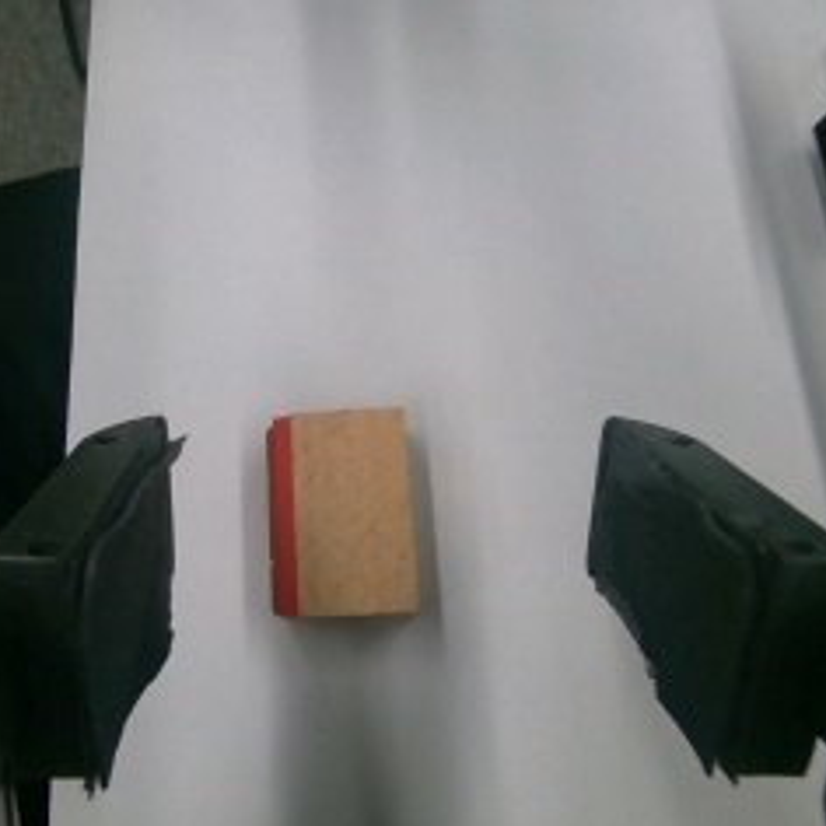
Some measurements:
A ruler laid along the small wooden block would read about three centimetres.
